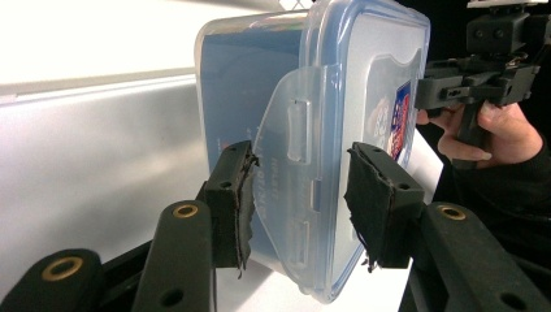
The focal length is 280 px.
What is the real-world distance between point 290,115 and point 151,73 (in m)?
0.14

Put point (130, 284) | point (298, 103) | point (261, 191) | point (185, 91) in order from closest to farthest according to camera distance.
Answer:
point (130, 284)
point (298, 103)
point (261, 191)
point (185, 91)

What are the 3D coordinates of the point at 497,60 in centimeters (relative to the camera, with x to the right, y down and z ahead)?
(20.1, -8.7, 25.4)

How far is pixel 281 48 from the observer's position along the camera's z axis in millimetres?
96

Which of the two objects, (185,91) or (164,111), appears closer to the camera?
(164,111)

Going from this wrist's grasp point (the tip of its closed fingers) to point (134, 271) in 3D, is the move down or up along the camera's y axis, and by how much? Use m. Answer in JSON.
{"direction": "down", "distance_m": 0.019}

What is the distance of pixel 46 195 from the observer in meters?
0.13

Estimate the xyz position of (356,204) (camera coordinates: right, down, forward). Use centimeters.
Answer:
(2.8, 1.6, 9.6)

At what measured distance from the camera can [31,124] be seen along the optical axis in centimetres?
14.1

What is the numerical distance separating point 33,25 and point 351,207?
192mm

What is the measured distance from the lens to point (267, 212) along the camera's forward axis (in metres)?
0.12

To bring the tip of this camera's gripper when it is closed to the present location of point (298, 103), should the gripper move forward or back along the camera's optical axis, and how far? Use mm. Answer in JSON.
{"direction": "back", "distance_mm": 21}

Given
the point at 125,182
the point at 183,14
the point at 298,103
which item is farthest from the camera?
the point at 183,14

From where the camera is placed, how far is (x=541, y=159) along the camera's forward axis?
0.864ft

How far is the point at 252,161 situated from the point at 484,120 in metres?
0.24

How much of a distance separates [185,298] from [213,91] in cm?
9.6

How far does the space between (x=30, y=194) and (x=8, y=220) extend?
0.043 ft

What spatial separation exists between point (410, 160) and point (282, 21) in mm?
376

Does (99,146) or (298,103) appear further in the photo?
(99,146)

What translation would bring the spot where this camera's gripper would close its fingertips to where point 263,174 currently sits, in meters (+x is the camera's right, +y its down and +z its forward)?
(-0.015, 0.000, 0.002)

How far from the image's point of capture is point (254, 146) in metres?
0.12

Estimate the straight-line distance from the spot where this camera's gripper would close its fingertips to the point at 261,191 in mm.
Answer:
19

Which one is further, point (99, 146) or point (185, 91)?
point (185, 91)

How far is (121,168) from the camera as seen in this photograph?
15.6 cm

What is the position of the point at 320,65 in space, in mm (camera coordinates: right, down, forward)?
(14, -28, 86)

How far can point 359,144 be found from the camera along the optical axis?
0.10 meters

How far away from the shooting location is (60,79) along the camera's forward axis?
0.15 metres
